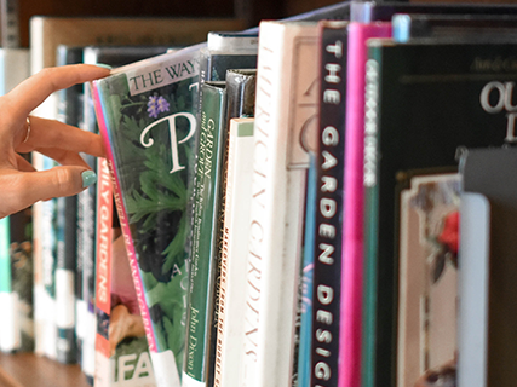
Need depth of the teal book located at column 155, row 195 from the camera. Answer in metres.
0.788 m
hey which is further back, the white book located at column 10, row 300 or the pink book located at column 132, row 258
the white book
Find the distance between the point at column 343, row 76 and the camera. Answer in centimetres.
58.2 cm
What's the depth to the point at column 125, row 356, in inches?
33.2 in
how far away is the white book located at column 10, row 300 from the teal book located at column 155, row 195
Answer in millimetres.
262 mm
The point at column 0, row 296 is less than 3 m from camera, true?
yes
